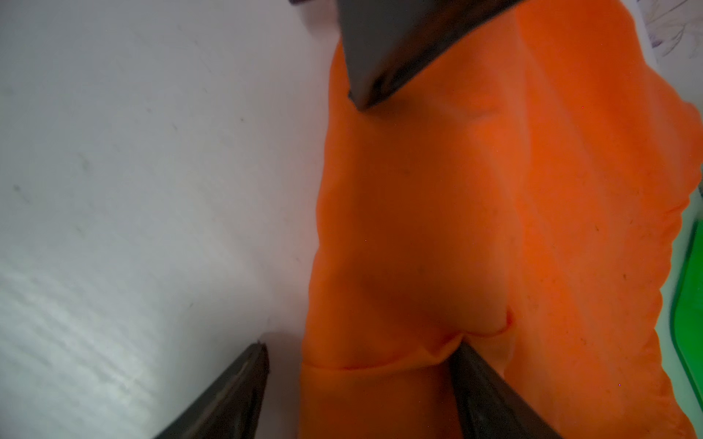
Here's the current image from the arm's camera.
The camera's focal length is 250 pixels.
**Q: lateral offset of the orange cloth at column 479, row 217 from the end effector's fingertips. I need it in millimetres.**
right by 52

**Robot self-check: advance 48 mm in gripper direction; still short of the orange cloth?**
No.

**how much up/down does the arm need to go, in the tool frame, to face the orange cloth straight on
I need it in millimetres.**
up by 43

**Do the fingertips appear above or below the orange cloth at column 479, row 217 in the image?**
Below.

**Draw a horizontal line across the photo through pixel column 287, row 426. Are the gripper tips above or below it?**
Above.

